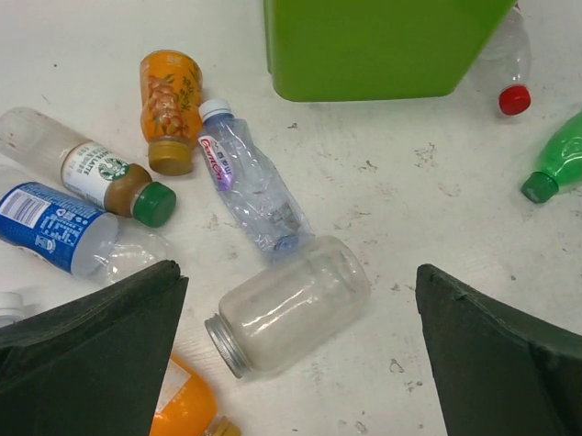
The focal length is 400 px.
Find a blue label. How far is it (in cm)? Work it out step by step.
Pixel: (41, 220)
Endpoints: (31, 251), (59, 192)
Span in pixels = √((59 − 31)² + (251 − 192)²) = 65 px
True span ≈ 5.3 cm
Depth = focal length × true span ÷ span in pixels = 400 × 5.3 ÷ 65 = 32.6 cm
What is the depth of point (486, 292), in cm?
39.1
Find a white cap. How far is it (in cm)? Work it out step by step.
Pixel: (214, 107)
Endpoints: (199, 113), (227, 103)
Span in pixels = √((227 − 199)² + (113 − 103)²) = 30 px
True span ≈ 3.0 cm
Depth = focal length × true span ÷ span in pixels = 400 × 3.0 ÷ 30 = 40.0 cm
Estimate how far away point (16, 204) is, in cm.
32.5
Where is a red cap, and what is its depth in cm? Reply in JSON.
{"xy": [514, 96], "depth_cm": 43.8}
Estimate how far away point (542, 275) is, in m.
0.403
